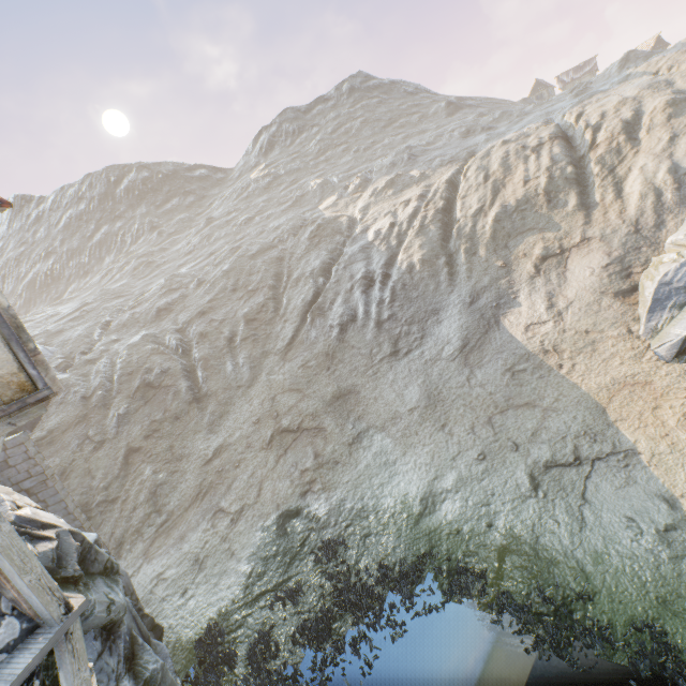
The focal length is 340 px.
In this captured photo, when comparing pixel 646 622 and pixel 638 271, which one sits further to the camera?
pixel 638 271

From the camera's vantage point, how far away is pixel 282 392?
72.4 ft

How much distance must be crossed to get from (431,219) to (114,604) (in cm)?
3009

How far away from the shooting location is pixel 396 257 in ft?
93.4

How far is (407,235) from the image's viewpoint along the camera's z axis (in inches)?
1190

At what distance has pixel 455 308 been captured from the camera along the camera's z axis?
21547 mm

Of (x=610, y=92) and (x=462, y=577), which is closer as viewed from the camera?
(x=462, y=577)

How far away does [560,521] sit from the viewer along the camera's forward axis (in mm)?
10320

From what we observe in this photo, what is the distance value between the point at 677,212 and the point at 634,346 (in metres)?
9.07

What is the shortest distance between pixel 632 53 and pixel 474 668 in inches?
2734

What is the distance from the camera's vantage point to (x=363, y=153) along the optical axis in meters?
65.7

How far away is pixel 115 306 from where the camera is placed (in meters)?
43.4

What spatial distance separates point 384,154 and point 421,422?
57.7 metres

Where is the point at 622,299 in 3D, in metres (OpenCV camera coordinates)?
(12.89, -2.00, 15.83)

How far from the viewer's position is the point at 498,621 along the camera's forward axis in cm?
879

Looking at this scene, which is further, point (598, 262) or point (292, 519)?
point (598, 262)

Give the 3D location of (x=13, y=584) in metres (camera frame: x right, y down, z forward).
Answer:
(-4.86, 3.57, 5.06)

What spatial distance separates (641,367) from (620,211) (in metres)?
11.4

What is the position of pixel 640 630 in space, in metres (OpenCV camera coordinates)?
(6.54, 6.33, 7.55)

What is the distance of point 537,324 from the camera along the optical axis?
1781cm

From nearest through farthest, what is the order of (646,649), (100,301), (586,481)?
(646,649)
(586,481)
(100,301)

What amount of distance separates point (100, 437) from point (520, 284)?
28788 mm

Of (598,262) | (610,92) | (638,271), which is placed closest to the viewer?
(638,271)
